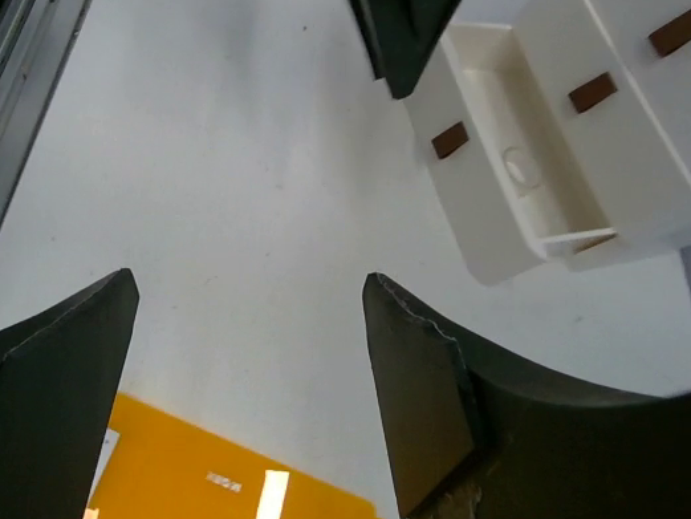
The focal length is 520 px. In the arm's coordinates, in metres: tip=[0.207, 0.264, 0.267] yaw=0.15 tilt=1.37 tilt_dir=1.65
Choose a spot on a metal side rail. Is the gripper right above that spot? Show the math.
Metal side rail: pixel (33, 47)
Going straight down, the gripper lands at: (135, 401)
Gap right in the image ≈ -0.123 m
Gap up in the image ≈ 0.289 m
Image right, in the arm's axes = (cos(yaw), sin(yaw)) = (cos(0.15), sin(0.15)) = (0.989, 0.149)
Image up, in the arm's axes = (-sin(yaw), cos(yaw)) = (-0.149, 0.989)
Move = gap right · image right + gap up · image up = -0.123 · (0.989, 0.149) + 0.289 · (-0.149, 0.989) = (-0.165, 0.267) m
New position = tip + move = (0.207, 0.264) + (-0.165, 0.267) = (0.042, 0.531) m
Distance to move = √((-0.165)² + 0.267²) = 0.314 m
Lined up (within 0.02 m)? 0.314 ≥ 0.02, so no
